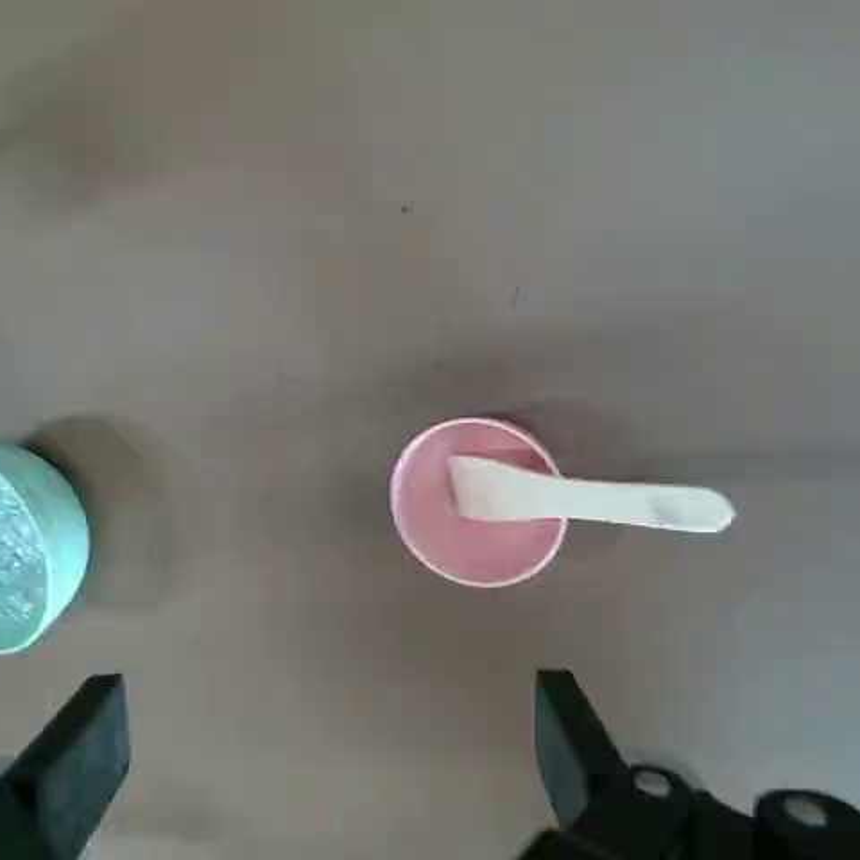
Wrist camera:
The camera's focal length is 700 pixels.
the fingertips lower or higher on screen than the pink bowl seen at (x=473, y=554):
Lower
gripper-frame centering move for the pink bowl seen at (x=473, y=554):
78 mm right; 71 mm down
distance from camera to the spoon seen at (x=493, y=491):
485 mm
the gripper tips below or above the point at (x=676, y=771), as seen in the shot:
Above
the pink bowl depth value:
496 mm
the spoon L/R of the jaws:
Right
